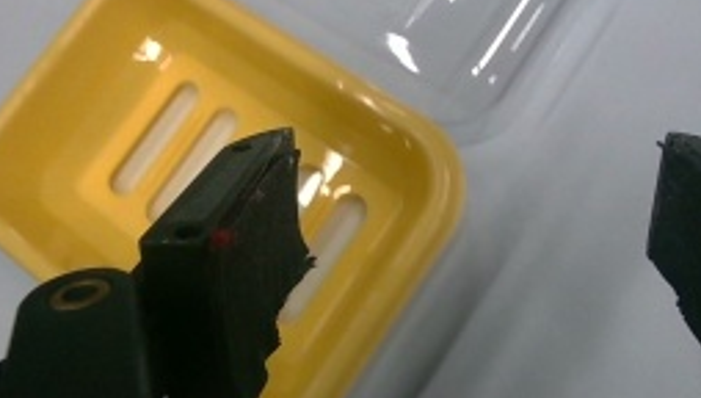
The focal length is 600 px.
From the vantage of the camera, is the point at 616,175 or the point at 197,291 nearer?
the point at 197,291

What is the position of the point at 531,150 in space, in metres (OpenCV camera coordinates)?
(0.056, -0.015, 0.179)

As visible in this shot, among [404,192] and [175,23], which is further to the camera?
[175,23]

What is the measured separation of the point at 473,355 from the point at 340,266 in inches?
1.81

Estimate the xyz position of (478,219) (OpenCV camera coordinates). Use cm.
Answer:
(3.9, 0.6, 17.9)

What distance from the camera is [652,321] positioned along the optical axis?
16.1 cm

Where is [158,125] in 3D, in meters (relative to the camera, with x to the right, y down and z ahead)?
(-0.062, -0.024, 0.203)

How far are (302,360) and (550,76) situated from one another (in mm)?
114

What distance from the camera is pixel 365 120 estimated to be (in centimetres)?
16.4

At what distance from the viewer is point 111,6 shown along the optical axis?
0.187 meters

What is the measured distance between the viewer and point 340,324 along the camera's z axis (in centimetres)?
16.9

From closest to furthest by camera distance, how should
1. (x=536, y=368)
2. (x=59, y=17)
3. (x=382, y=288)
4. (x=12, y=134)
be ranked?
(x=382, y=288)
(x=536, y=368)
(x=12, y=134)
(x=59, y=17)

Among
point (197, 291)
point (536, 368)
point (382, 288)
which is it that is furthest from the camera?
point (536, 368)

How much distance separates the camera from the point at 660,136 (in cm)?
16.9

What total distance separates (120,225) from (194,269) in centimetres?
13.7

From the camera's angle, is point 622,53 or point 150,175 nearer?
point 622,53

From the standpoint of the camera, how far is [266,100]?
0.193 meters

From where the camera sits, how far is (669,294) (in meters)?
0.161

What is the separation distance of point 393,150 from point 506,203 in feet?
0.130

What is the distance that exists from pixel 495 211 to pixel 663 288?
0.052 meters

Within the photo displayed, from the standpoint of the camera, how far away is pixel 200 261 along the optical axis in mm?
73

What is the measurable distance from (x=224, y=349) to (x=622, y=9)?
165mm

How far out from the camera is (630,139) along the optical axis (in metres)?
0.171
